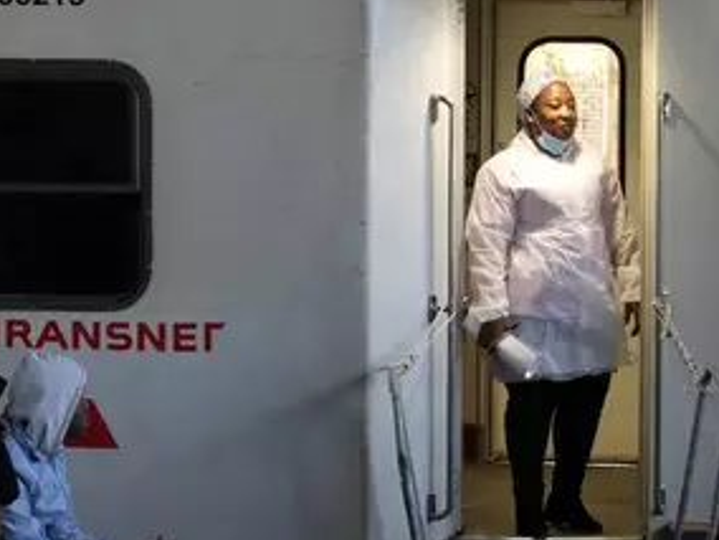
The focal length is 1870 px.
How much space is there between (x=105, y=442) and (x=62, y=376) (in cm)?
87

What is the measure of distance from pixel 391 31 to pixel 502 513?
6.19ft

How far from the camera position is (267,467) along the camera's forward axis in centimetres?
580

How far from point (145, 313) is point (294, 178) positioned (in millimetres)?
625

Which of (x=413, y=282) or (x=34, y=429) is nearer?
(x=34, y=429)

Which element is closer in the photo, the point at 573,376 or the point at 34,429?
the point at 34,429

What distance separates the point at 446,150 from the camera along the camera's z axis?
613cm

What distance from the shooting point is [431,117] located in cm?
599

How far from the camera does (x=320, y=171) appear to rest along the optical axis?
5.75 m

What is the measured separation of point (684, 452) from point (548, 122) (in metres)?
1.22

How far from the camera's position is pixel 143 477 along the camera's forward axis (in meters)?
5.86

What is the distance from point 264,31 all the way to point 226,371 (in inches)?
41.3

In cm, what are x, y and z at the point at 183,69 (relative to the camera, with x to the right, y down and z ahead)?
(-54, -61, 581)

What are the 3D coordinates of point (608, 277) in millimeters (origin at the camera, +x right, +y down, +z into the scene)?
(847, 25, 6301)

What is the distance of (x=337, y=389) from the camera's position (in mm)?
5759

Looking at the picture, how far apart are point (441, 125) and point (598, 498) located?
175cm

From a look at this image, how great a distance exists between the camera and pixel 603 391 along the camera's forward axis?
6356 mm

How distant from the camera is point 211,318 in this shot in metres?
5.82

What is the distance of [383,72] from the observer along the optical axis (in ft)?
18.9

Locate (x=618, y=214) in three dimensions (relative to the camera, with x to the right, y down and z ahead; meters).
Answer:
(0.89, -0.19, 6.38)

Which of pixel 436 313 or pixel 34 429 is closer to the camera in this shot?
pixel 34 429
